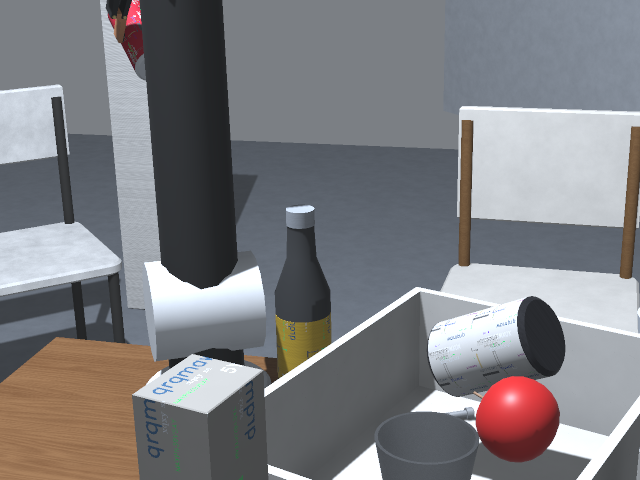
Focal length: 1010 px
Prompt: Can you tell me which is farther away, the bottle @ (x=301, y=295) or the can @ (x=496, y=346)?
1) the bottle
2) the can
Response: 1) the bottle

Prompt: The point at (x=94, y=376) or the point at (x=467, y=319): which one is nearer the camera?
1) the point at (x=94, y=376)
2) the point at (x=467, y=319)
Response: 2) the point at (x=467, y=319)

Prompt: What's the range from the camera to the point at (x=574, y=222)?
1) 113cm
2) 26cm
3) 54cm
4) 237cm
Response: 4) 237cm

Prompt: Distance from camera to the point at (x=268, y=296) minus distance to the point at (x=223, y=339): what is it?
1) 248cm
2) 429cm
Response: 1) 248cm

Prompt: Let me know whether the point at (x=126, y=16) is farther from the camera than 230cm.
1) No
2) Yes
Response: 1) No

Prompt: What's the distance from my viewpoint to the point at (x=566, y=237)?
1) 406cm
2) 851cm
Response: 1) 406cm

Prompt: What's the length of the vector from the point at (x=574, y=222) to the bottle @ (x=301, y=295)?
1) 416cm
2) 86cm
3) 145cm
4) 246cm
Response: 3) 145cm

